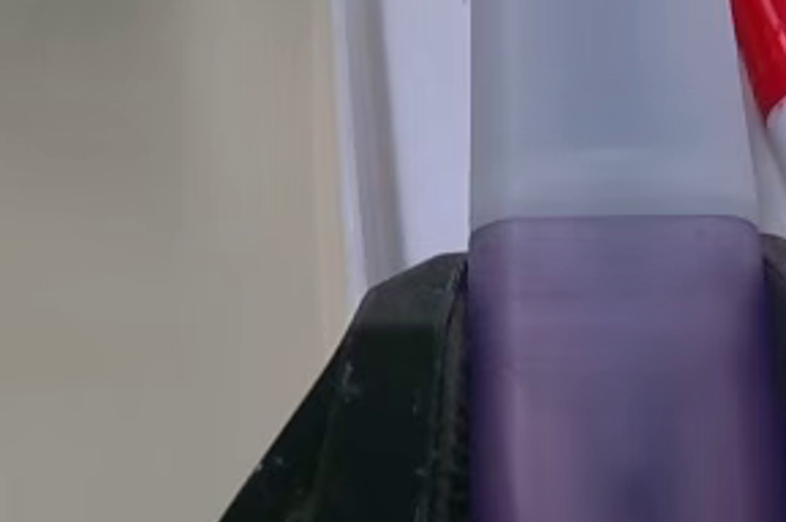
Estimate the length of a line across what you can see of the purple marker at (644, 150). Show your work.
Physical span ≈ 2.5 cm
Edges: (473, 154), (745, 149)
Apparent span = √((745 − 473)² + (154 − 149)²) = 272 px
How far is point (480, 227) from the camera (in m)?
0.097
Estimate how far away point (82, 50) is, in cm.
18.2
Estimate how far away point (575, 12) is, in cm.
10.4
